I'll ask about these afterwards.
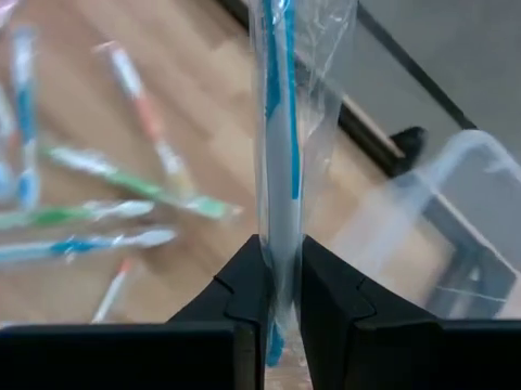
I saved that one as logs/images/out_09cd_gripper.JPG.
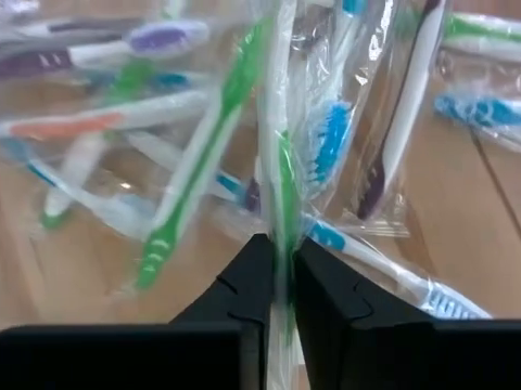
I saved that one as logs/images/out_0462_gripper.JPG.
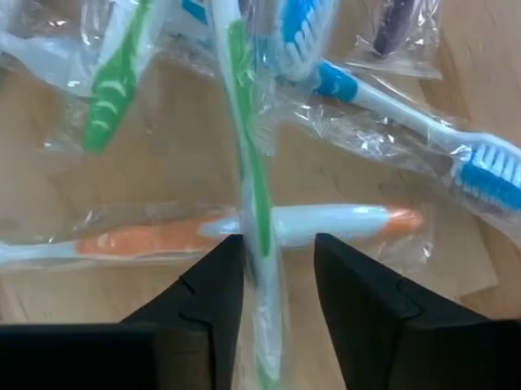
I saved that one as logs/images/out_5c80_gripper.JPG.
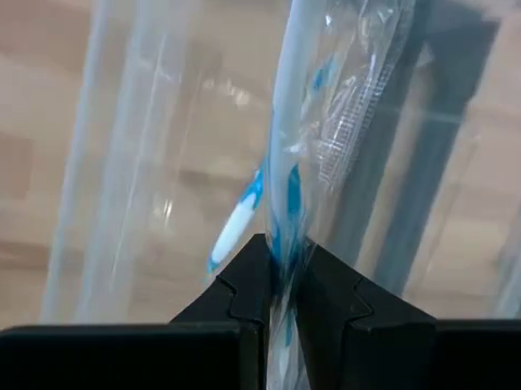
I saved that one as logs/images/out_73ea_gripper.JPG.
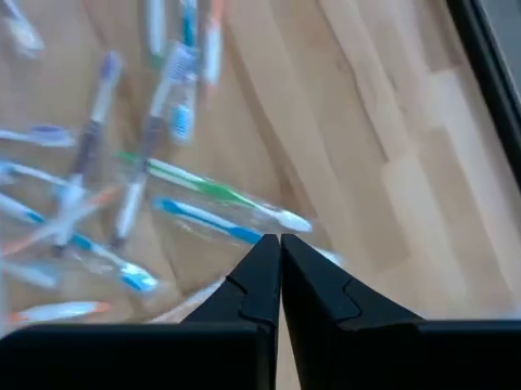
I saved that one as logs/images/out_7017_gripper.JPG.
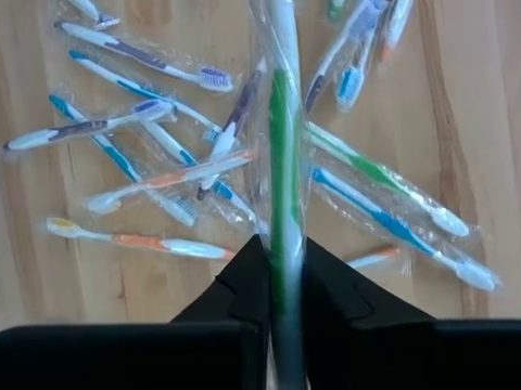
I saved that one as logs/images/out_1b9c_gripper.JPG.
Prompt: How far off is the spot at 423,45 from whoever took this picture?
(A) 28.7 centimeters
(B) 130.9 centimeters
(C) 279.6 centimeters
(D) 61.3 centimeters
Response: A

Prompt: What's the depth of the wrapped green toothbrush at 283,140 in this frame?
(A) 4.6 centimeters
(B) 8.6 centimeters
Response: B

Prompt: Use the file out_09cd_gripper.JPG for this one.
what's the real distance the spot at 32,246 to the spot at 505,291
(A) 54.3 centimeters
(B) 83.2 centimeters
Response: A

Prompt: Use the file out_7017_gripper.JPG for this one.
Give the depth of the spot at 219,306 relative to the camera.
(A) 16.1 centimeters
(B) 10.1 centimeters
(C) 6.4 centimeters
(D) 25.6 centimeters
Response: C

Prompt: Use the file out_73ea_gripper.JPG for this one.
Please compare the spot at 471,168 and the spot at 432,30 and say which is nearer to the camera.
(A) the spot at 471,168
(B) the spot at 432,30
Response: B

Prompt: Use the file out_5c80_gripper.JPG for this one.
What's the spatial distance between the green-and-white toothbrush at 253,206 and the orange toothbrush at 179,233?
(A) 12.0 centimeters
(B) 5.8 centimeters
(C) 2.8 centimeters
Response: C

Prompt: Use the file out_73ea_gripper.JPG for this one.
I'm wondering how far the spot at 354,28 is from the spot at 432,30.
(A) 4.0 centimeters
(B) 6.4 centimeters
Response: B

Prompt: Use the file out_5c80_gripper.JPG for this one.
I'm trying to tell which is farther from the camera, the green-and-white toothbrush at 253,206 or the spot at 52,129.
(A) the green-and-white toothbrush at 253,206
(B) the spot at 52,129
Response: B

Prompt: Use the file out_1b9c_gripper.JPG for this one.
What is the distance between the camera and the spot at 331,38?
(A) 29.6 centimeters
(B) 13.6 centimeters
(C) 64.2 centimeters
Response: A

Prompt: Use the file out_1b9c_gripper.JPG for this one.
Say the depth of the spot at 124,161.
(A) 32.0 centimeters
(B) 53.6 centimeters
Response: A

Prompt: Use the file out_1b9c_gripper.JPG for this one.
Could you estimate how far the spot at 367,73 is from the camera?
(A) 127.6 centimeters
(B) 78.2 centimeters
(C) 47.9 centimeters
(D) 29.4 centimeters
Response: D

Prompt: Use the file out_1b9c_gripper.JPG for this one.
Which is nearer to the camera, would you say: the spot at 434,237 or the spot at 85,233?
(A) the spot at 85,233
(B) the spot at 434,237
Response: B

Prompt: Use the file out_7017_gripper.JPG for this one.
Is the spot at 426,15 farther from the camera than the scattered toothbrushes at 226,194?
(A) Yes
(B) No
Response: A

